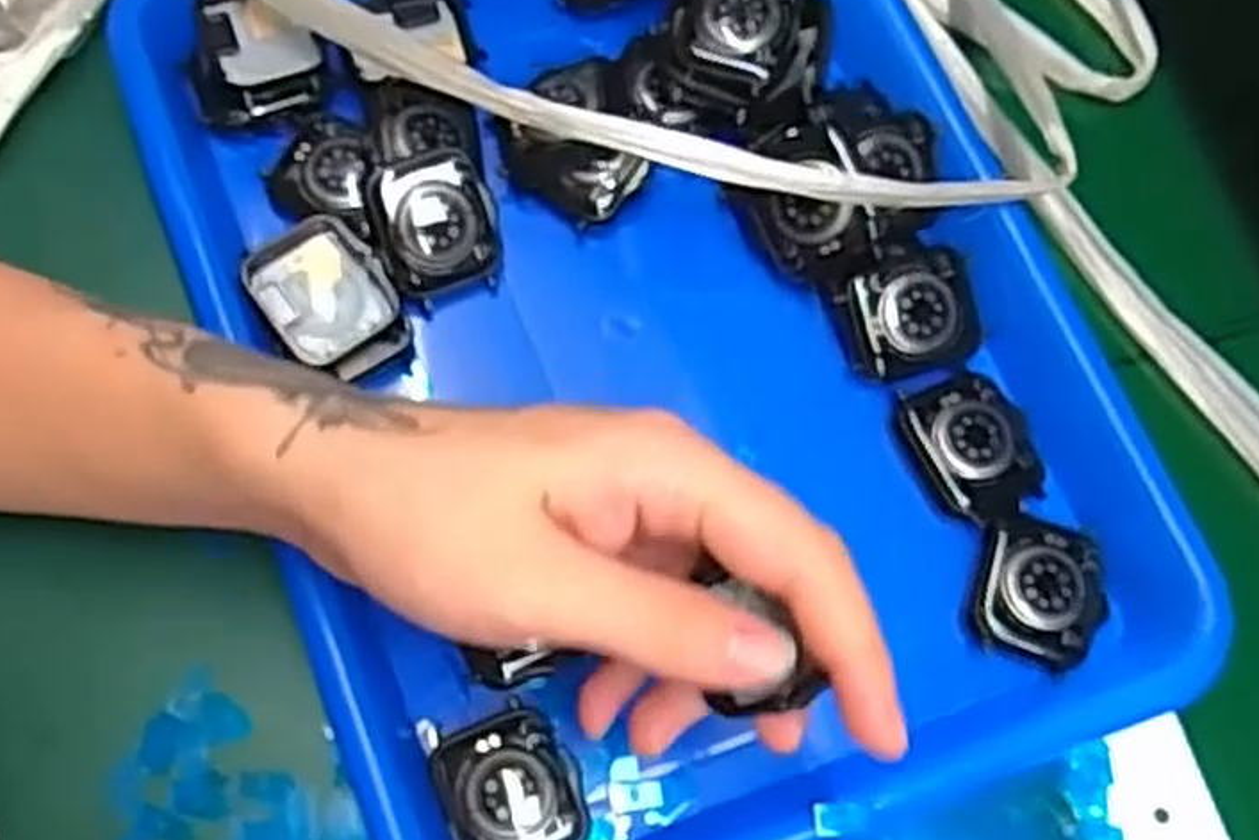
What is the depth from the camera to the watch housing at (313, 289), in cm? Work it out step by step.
Edges: (285, 233), (373, 369)
Real size parallel to the image plane ≈ 5.0 cm
Apparent size = √((373 - 285)² + (369 - 233)²) = 162 px
Focal length ≈ 1250 px
Depth = focal length · real size / apparent size = 1250 · 5.0 / 162 = 38.6 cm
